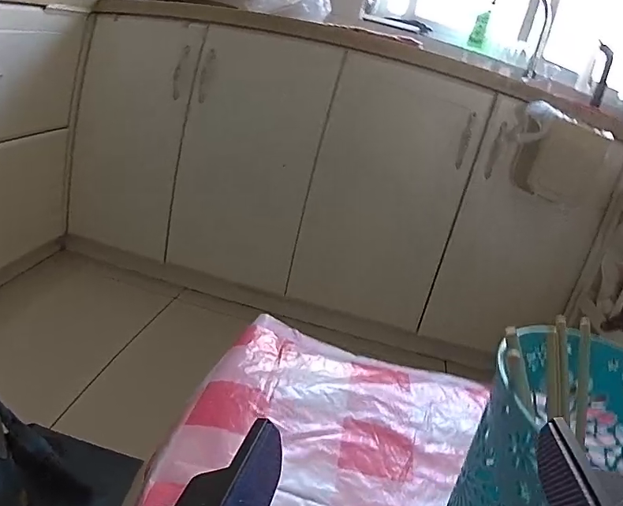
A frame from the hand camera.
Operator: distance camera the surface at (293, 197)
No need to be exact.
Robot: 1.23 meters
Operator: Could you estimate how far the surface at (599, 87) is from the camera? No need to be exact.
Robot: 1.33 meters
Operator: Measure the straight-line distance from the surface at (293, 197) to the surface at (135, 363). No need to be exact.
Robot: 0.56 meters
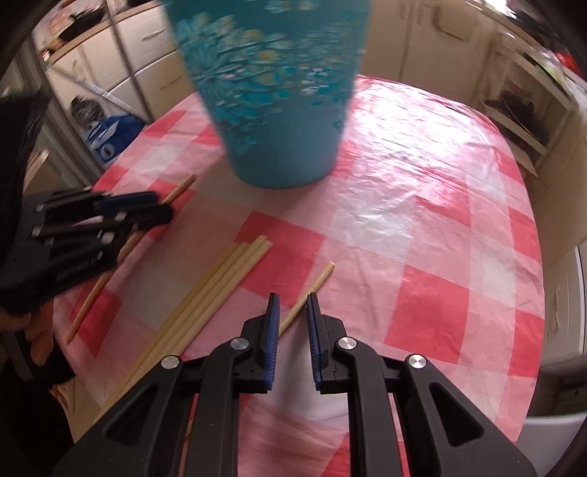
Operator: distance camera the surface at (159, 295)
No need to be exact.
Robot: 0.13 meters
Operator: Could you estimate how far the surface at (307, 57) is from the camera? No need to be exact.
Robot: 0.08 meters
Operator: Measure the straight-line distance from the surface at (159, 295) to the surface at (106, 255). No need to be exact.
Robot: 0.06 meters
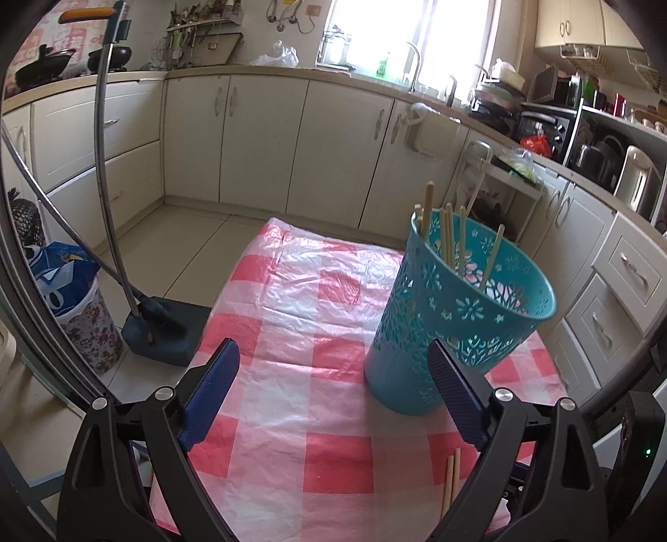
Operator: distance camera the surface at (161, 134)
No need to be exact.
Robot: 0.97 meters
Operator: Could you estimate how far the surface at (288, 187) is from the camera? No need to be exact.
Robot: 1.17 meters
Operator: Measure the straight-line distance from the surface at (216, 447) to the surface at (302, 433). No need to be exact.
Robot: 0.07 meters
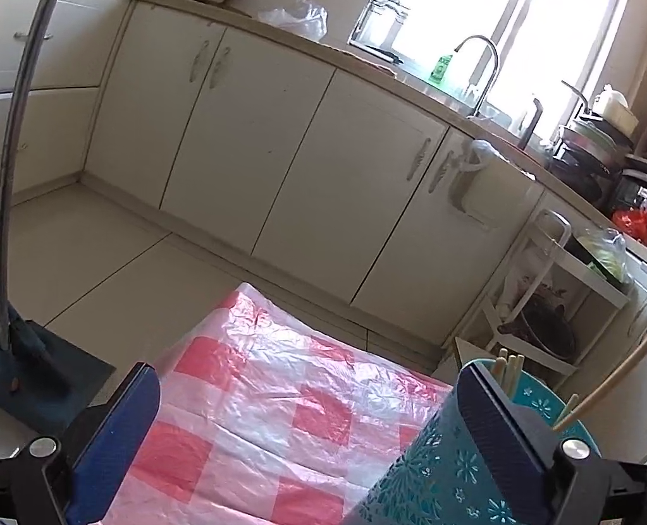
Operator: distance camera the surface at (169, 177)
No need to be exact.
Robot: 1.22 meters
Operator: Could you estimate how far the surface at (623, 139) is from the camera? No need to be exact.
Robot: 1.20 meters
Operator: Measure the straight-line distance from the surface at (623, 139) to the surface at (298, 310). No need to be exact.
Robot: 1.48 meters
